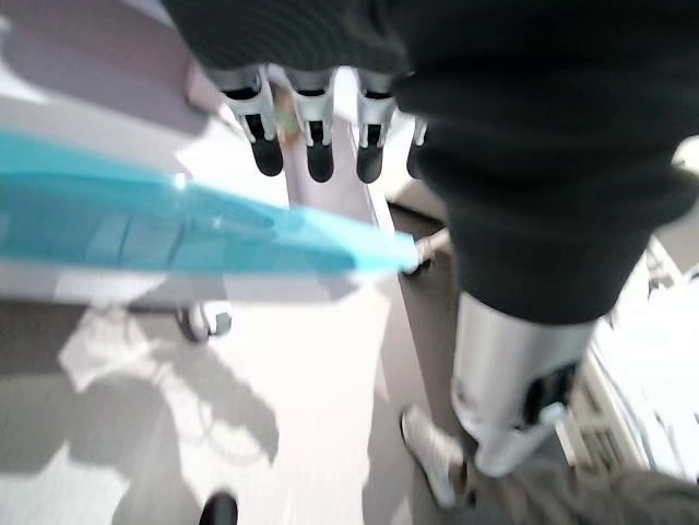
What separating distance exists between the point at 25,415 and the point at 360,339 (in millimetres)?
730

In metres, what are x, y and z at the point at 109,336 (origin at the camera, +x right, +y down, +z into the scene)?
(-0.428, 0.084, 0.614)

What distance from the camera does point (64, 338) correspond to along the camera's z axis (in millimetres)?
572

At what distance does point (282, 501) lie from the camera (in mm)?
665

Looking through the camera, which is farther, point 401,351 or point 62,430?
point 401,351

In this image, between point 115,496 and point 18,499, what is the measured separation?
0.12m

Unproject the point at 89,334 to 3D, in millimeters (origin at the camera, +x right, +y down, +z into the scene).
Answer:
(-451, 77, 596)

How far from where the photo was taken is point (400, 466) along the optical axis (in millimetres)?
878

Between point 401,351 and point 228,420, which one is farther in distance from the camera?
point 401,351

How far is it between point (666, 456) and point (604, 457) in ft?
0.34

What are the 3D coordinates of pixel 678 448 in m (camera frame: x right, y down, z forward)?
(0.653, 0.310, 0.660)

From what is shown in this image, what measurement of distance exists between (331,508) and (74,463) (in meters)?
0.48

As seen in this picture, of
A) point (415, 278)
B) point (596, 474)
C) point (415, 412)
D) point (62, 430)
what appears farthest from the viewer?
point (415, 278)

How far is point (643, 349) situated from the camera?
2.550ft

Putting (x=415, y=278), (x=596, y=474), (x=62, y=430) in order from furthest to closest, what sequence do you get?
(x=415, y=278)
(x=596, y=474)
(x=62, y=430)

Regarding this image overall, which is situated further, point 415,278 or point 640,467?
point 415,278

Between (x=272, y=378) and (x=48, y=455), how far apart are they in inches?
15.20

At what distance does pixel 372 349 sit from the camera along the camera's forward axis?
40.26 inches

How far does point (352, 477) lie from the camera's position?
78.0 centimetres

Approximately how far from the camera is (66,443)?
51.5cm

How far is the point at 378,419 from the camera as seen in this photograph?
2.973 ft

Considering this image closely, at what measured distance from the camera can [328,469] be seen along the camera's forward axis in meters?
0.75

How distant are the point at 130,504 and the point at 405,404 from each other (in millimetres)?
696
